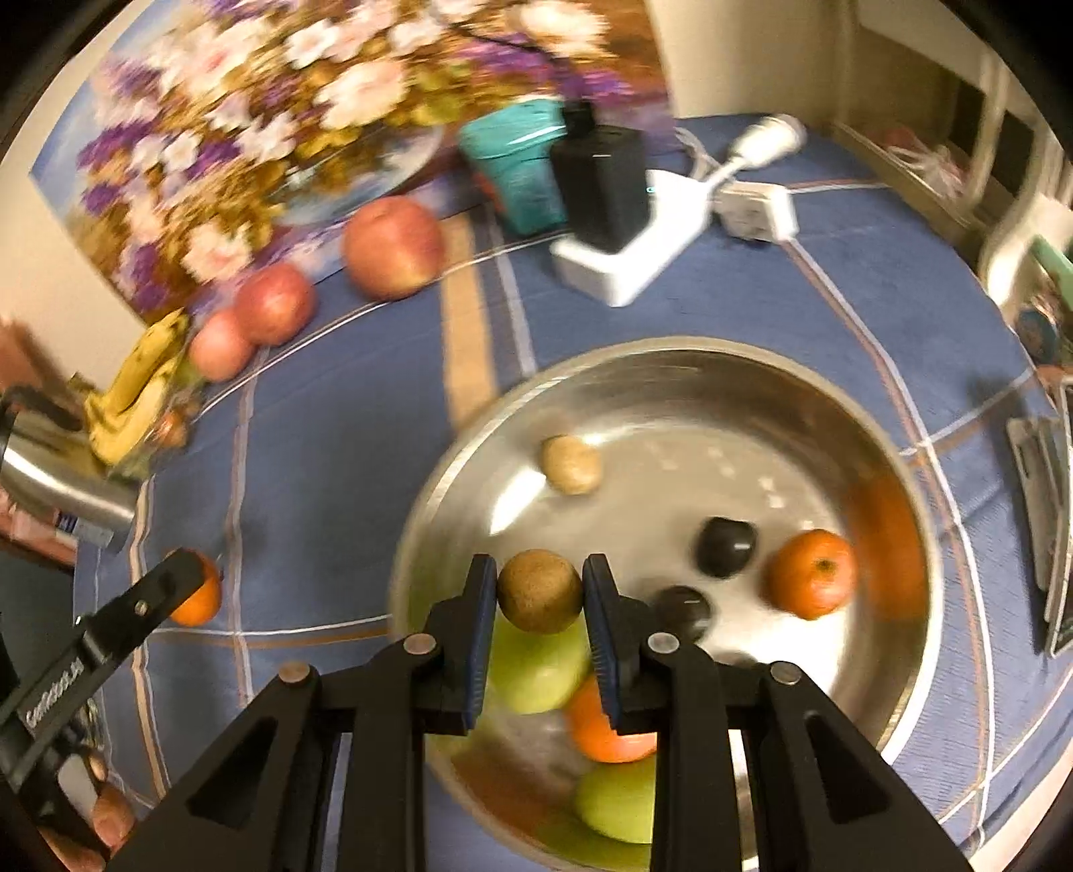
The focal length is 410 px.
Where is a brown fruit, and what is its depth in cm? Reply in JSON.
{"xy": [540, 591], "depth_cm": 11.0}
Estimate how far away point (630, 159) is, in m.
0.16
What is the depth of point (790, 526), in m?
0.16
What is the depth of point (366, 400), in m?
0.24
